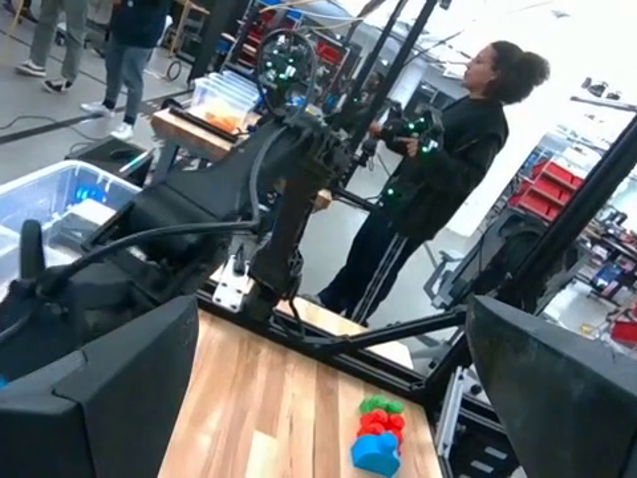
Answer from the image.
The camera sees the spot at column 202, row 347 at a depth of 668 mm.
Seen from the camera, the spot at column 587, row 187 lies at a depth of 659 mm.
The spot at column 77, row 101 sits 3745 mm from the camera.
The distance from the spot at column 202, row 347 to the spot at column 137, row 153 is 1701 mm.
Measured from the camera, the farther of the spot at column 511, row 341 and the spot at column 137, row 153 is the spot at column 137, row 153.
Of the spot at column 45, row 333 and the spot at column 21, row 165, the one farther from the camera is the spot at column 21, row 165.
